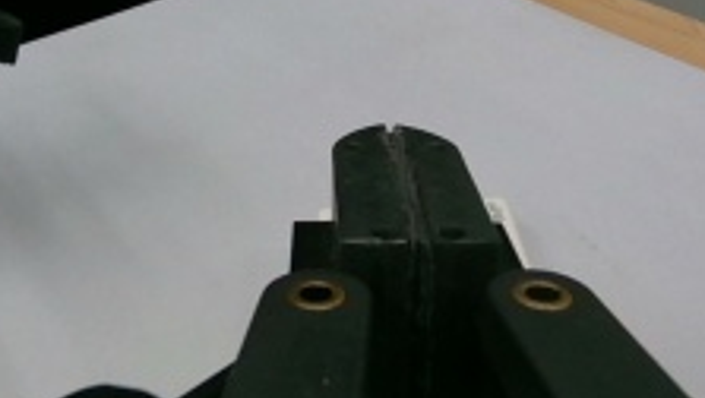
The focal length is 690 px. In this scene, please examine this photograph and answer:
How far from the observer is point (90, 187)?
0.361 meters

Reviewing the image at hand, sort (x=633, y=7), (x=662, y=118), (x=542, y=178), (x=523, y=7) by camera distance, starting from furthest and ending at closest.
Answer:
(x=633, y=7)
(x=523, y=7)
(x=662, y=118)
(x=542, y=178)

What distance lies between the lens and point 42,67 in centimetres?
45.5

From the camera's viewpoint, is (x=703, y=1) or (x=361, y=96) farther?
(x=703, y=1)

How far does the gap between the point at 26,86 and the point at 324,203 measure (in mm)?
232

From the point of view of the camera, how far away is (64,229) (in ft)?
1.111

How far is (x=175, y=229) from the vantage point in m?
0.336

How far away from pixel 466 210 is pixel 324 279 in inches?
0.84

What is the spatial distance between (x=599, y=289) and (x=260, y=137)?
7.66 inches

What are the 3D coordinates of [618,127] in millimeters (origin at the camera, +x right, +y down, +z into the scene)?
(147, -40, 385)

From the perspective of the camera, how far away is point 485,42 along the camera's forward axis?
1.503 feet

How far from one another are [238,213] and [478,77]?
0.592ft

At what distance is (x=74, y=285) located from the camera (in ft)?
1.019

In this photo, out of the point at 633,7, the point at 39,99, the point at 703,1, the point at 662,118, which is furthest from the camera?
the point at 703,1

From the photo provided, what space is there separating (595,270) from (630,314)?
2.5 centimetres

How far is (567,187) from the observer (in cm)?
34.9

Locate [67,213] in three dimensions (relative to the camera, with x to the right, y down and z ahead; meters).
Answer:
(-0.145, 0.007, 0.346)

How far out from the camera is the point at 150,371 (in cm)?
27.6

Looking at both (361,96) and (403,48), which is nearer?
(361,96)

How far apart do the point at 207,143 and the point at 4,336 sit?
0.145 meters

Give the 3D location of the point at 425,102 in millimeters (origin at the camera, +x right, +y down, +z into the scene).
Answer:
(43, -58, 408)

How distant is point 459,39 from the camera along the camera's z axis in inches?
18.29

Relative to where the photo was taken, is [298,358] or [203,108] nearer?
[298,358]
